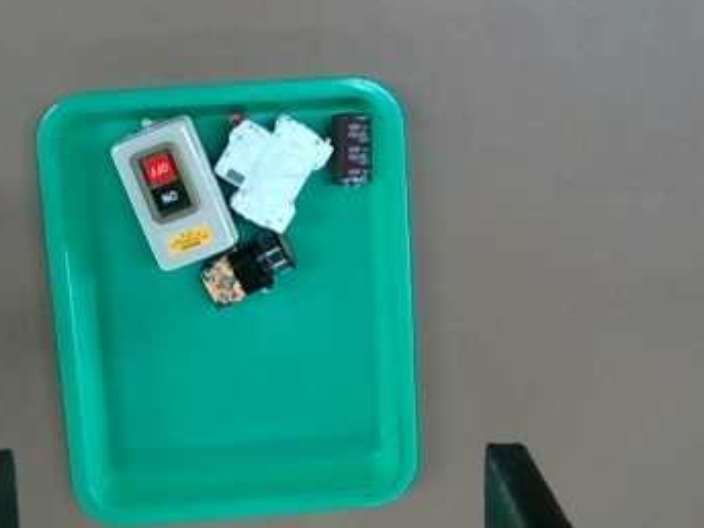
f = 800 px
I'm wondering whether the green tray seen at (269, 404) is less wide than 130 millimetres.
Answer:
No
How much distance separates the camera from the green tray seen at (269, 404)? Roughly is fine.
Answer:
0.62 metres
